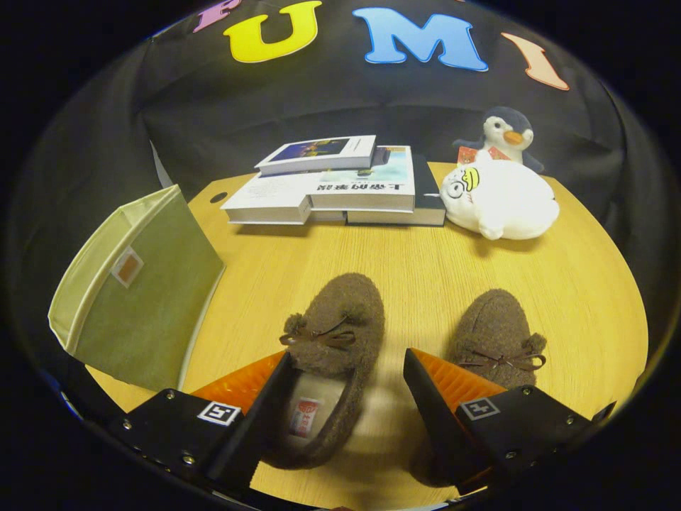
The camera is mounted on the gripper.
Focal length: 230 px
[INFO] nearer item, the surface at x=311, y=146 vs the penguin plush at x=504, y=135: penguin plush at x=504, y=135
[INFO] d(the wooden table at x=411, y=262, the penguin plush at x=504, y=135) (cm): 32
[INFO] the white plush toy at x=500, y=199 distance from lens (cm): 26
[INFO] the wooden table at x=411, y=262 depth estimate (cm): 30
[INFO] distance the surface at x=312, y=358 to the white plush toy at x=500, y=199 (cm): 31
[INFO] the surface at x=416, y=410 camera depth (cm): 16
